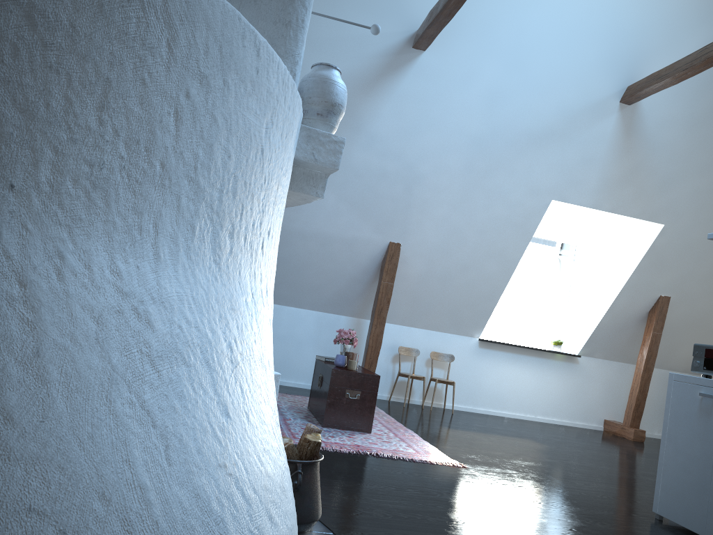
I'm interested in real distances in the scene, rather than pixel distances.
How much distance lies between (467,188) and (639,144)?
183cm

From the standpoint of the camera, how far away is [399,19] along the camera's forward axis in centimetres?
557

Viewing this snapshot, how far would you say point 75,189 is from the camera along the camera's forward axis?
1.12 meters

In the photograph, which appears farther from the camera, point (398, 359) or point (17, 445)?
point (398, 359)

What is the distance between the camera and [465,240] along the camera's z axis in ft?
23.3

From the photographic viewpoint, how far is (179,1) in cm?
128

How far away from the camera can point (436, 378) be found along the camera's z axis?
7571 mm

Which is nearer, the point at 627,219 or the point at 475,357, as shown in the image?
the point at 627,219

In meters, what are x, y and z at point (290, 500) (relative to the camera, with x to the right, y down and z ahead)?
(-0.15, 0.54, 1.43)

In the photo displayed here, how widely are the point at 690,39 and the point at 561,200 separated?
195 cm

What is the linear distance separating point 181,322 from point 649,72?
6.07m

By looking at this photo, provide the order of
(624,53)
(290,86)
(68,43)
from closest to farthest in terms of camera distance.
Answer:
(68,43) < (290,86) < (624,53)

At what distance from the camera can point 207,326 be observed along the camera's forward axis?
4.39 ft

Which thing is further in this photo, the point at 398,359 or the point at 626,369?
the point at 626,369

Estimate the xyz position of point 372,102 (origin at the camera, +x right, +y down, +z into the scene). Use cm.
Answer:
(16, -161, 604)

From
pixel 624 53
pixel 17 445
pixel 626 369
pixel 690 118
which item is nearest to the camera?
pixel 17 445

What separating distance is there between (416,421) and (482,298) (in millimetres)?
2014

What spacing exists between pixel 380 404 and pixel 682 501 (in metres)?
3.92

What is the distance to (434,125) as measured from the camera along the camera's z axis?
6214 mm

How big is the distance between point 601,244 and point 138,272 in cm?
798

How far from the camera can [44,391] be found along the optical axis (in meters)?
0.94

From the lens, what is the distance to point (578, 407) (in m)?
8.31

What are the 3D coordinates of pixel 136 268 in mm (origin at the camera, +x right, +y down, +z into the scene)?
(-429, 2, 1203)
